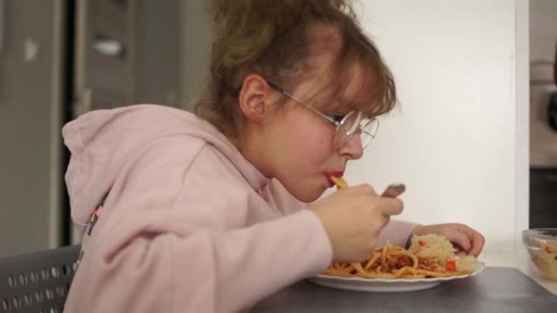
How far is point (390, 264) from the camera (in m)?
0.724
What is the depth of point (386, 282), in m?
0.662
